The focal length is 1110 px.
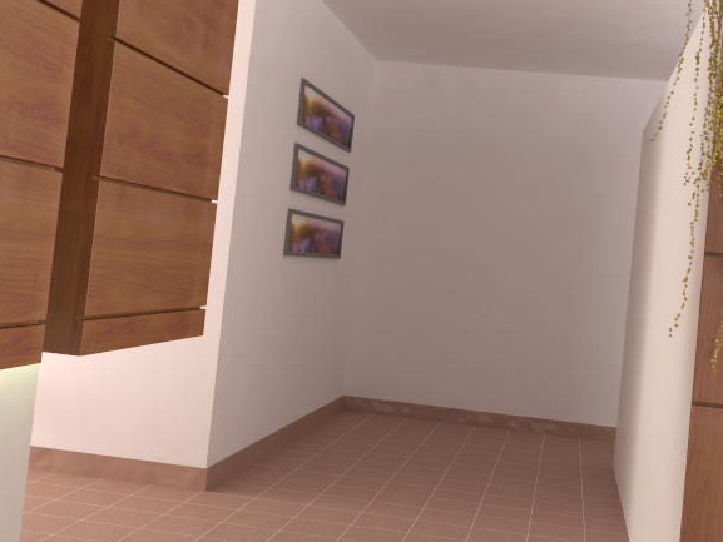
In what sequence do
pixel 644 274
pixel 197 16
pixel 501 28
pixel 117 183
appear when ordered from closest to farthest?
pixel 117 183
pixel 197 16
pixel 644 274
pixel 501 28

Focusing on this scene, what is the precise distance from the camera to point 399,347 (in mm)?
7872

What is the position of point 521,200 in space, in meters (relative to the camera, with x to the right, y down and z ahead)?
(1.12, -0.49, 7.71)

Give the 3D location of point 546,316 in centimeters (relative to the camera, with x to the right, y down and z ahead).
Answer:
(129, 31, 768)

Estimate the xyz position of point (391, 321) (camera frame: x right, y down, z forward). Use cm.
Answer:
(21, 35, 788)

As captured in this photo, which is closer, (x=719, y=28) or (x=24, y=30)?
(x=24, y=30)

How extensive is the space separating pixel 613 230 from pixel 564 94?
101cm

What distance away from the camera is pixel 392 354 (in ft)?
25.9

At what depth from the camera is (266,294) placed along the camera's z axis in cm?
567

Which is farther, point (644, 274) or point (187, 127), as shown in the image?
point (644, 274)

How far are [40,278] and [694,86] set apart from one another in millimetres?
2226

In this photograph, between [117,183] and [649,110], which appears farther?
[649,110]

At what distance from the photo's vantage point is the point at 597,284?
7617mm

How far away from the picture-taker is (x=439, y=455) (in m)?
6.45

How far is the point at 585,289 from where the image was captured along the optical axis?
300 inches

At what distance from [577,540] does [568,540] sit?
42 mm

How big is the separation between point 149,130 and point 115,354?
231cm

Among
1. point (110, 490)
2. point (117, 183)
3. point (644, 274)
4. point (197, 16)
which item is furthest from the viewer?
point (644, 274)

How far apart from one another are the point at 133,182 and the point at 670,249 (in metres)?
2.03

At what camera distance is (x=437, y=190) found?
7.82 m

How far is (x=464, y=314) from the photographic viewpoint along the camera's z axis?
25.5 feet

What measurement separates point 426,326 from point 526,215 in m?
1.05

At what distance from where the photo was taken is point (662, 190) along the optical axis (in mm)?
4629
